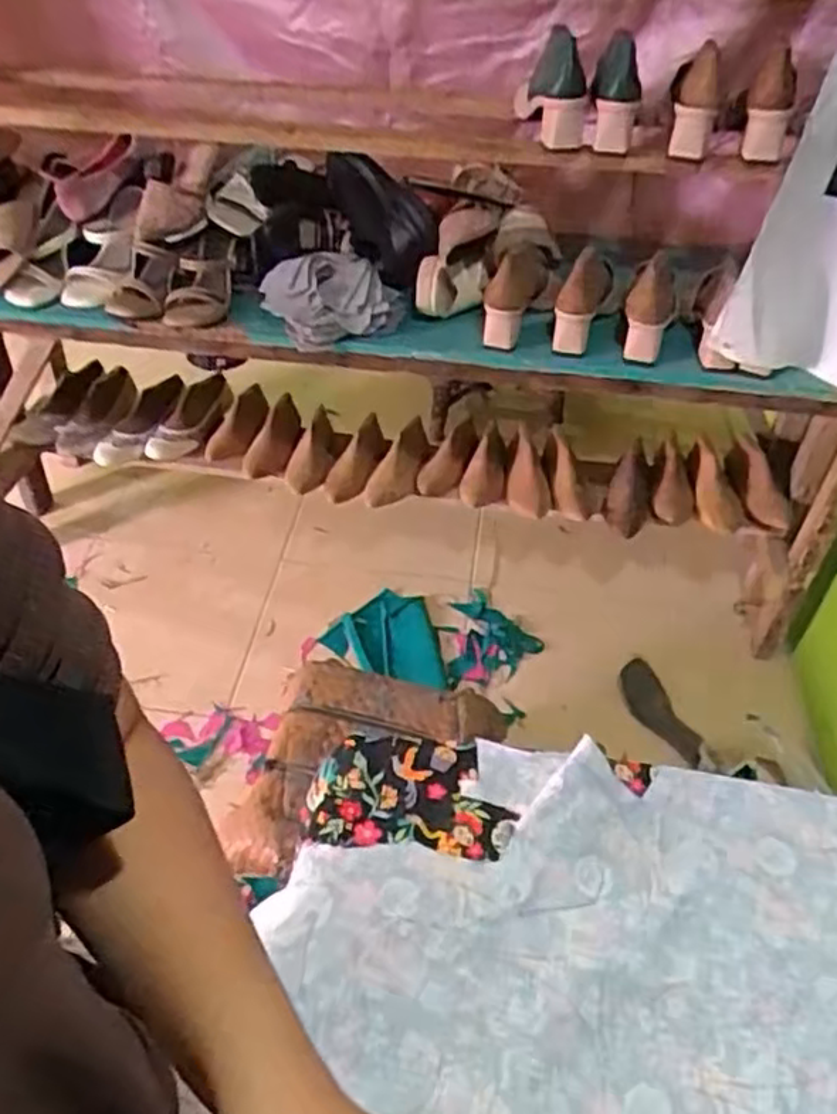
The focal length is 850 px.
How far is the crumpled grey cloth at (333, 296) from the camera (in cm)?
126.7
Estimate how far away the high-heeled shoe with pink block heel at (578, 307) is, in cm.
122.7
